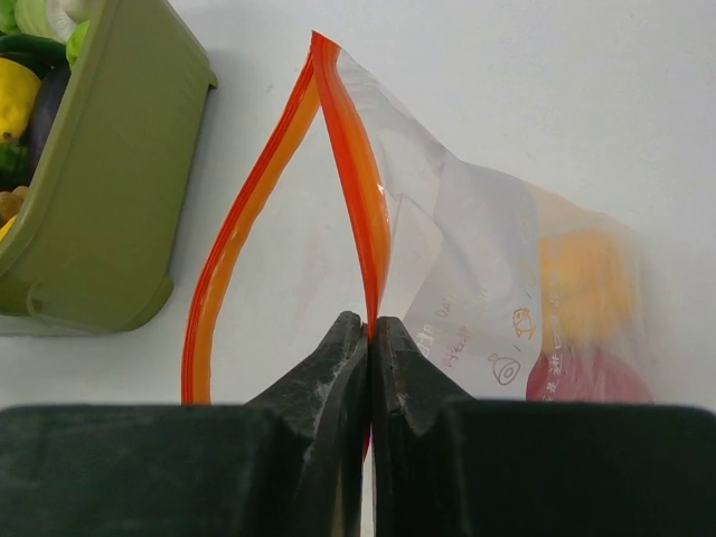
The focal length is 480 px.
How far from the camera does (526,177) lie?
1.263 feet

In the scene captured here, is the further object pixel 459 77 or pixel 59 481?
pixel 459 77

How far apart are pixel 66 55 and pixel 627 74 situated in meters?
0.482

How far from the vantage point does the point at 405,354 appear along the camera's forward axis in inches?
4.34

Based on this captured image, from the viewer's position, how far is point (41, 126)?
0.440 m

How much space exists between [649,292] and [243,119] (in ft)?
1.395

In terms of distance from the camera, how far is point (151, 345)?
1.524 ft

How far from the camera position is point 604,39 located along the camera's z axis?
403 millimetres

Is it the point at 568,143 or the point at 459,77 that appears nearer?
the point at 568,143

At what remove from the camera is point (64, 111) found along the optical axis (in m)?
0.354

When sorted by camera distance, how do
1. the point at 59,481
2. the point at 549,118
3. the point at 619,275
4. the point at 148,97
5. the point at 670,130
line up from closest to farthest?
the point at 59,481
the point at 619,275
the point at 670,130
the point at 549,118
the point at 148,97

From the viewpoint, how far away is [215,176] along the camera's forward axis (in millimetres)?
513

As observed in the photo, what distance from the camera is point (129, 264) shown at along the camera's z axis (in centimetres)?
42.6

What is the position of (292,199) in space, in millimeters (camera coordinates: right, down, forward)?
(-62, -65, 461)

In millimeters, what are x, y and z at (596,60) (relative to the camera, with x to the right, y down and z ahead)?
(204, -177, 399)

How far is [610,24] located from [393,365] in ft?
1.438

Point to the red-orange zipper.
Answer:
(360, 180)

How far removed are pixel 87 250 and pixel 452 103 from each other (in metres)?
0.332
